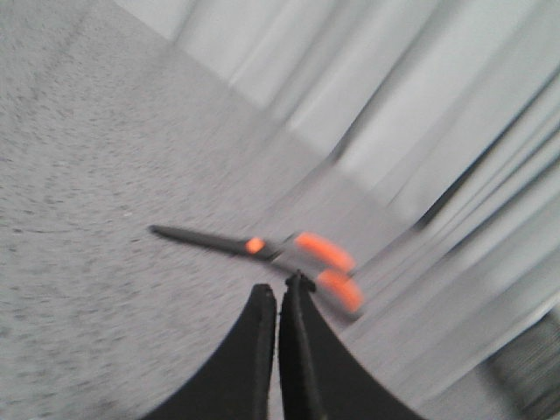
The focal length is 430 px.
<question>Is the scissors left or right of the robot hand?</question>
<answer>right</answer>
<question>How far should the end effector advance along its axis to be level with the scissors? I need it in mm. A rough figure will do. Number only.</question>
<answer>222</answer>
